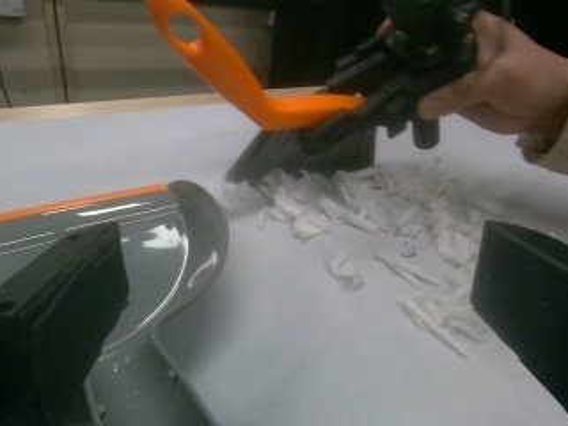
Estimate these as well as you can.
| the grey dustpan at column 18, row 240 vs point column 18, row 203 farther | Point column 18, row 203. |
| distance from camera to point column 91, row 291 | 0.076 metres. |
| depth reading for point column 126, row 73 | 1.412 metres. |
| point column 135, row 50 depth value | 1.386 metres. |
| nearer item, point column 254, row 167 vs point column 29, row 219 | Point column 29, row 219. |
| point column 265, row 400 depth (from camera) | 0.162 metres. |
